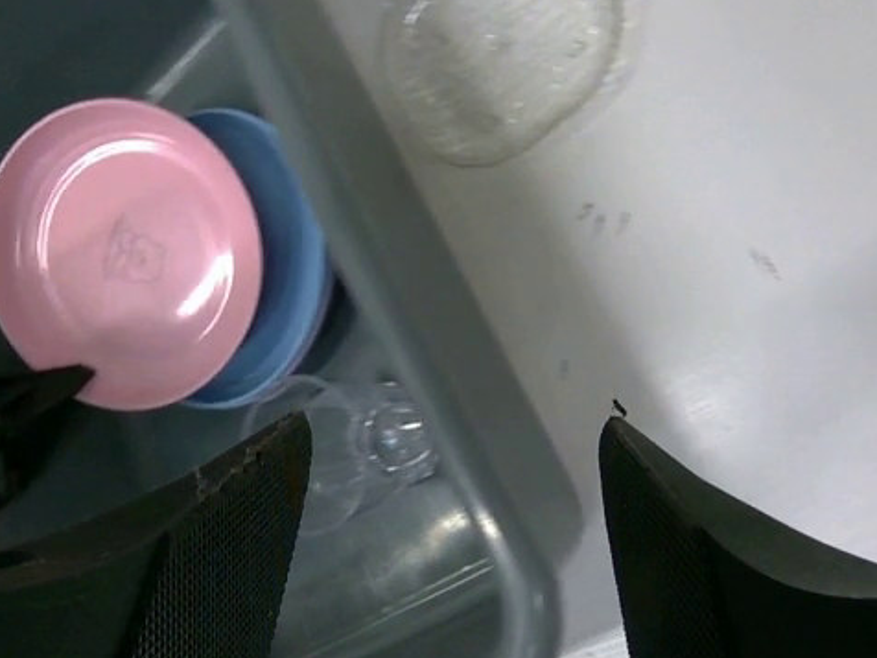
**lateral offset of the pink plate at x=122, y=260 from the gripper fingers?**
0.236 meters to the left

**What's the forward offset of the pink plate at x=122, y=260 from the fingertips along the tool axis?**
Approx. 0.268 meters

